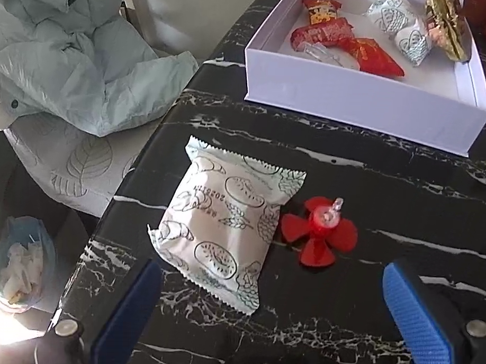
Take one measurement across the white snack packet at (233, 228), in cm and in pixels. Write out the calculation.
Physical size ~ 7.2 cm
Opposite edges: (168, 205), (271, 242)
Apparent size = sqrt((271 - 168)**2 + (242 - 205)**2) = 109 px
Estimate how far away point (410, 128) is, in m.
0.27
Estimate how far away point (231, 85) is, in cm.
32.9
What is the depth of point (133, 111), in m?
0.64
